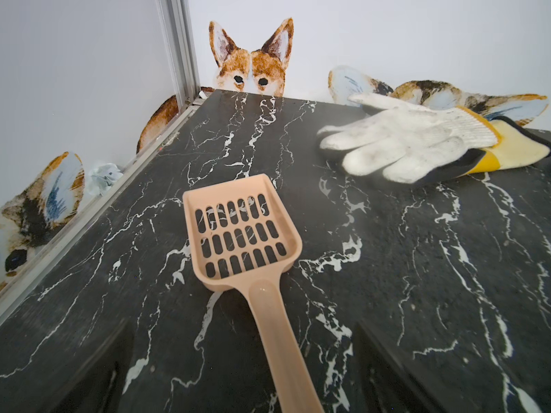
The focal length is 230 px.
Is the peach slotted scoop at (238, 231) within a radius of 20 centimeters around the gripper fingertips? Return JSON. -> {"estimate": true}
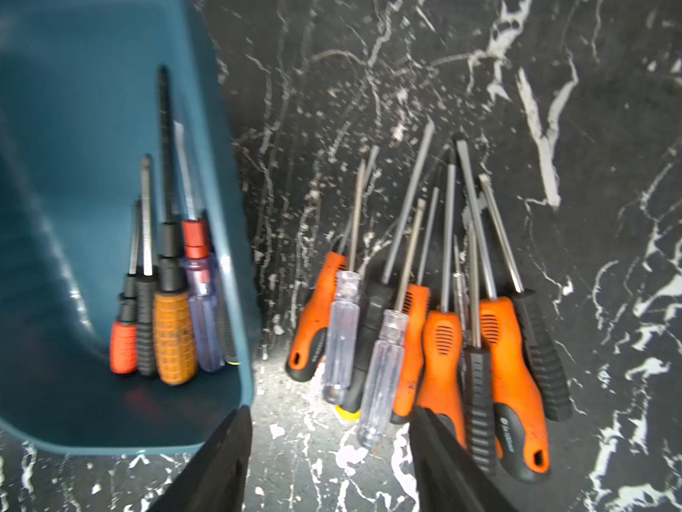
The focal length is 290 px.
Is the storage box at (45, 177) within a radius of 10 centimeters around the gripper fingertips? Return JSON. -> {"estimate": false}
